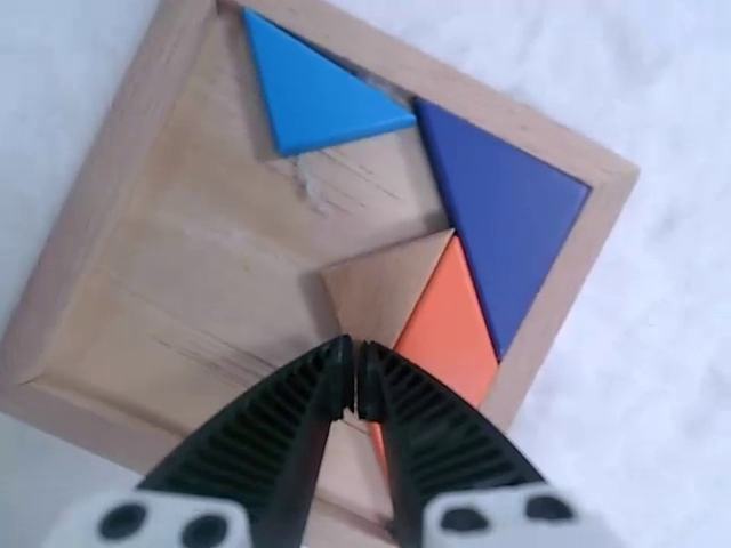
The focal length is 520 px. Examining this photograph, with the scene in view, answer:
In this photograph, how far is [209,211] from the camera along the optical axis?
13.1 cm

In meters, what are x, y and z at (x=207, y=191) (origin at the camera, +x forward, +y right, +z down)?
(0.131, -0.038, -0.019)

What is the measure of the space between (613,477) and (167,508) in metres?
0.121

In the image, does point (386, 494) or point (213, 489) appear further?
point (386, 494)

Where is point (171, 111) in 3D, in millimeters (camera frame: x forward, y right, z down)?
(129, -46, -38)

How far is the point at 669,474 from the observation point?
0.469 feet

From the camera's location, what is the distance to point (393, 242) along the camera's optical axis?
13.3 cm

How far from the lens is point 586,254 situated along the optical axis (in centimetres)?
13.0

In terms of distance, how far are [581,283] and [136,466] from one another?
121mm

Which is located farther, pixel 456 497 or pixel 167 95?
pixel 167 95

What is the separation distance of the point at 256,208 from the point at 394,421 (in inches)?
2.56

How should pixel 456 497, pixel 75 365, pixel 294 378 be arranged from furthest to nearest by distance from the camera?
pixel 75 365 → pixel 294 378 → pixel 456 497

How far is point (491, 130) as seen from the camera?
12.6 cm

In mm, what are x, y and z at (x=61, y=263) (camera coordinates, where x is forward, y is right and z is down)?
(128, -73, -1)

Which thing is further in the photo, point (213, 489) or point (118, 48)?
point (118, 48)

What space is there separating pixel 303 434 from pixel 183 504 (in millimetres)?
24

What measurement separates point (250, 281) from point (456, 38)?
0.266 feet

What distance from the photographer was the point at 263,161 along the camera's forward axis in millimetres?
131

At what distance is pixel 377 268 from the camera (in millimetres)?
126

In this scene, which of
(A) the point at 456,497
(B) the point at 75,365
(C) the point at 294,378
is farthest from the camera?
(B) the point at 75,365

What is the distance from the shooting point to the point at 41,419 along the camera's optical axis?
129mm

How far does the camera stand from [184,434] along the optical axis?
135 mm

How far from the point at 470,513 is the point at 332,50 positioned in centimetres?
10.2
